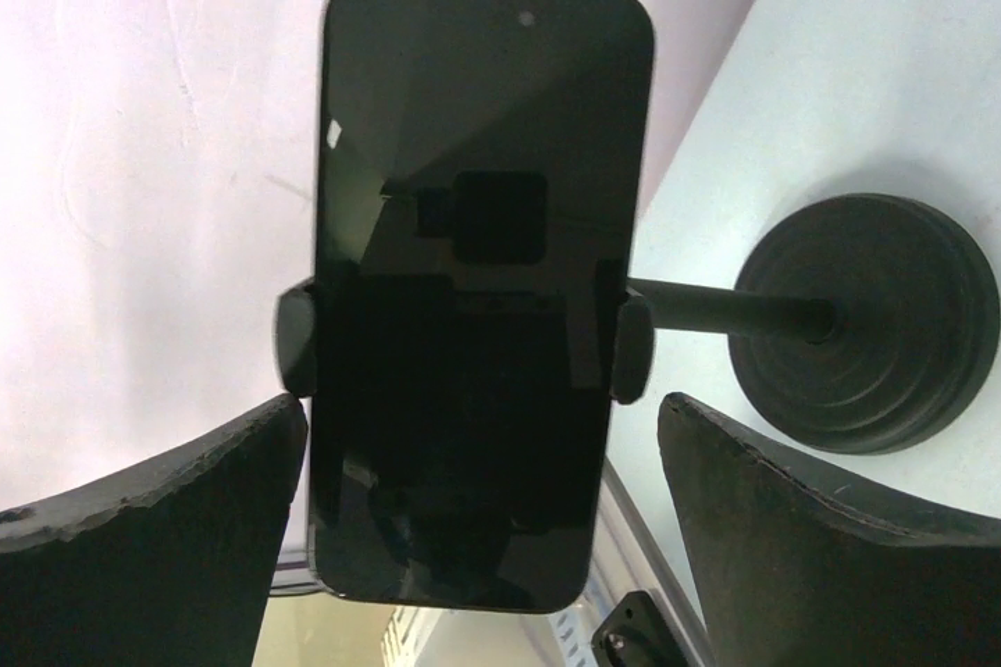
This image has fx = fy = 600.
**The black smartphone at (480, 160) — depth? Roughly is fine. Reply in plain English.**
That's 128 millimetres.

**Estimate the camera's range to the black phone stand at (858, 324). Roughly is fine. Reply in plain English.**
That's 243 millimetres.

